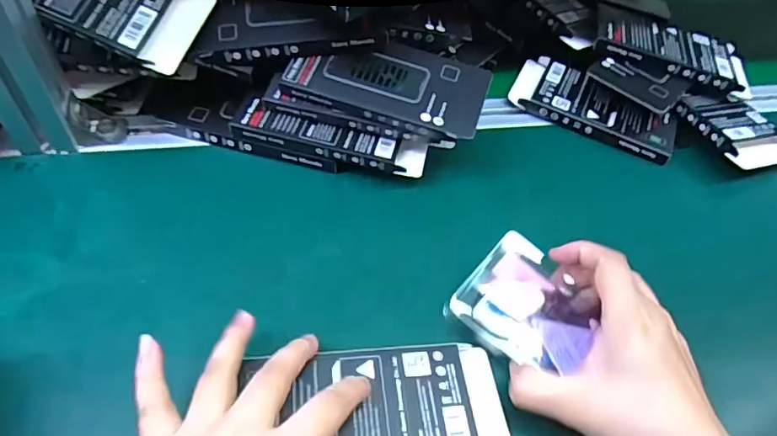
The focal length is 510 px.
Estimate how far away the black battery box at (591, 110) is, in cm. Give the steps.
Edge pixels: (515, 77), (674, 145)
Actual size ≈ 16.6 cm
Apparent size = √((674 − 515)² + (145 − 77)²) = 173 px
Depth = focal length × actual size / apparent size = 510 × 16.6 / 173 = 48.9 cm
